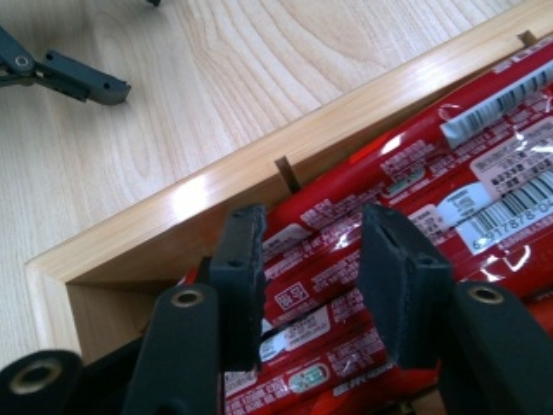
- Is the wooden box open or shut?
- Open
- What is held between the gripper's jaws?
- Nothing clearly held; the jaws are apart
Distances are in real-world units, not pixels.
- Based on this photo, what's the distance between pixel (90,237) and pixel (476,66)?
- 11.2 cm
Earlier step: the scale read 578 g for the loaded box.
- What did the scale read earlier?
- 578 g
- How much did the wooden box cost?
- The photo can't tell us what the box cost.
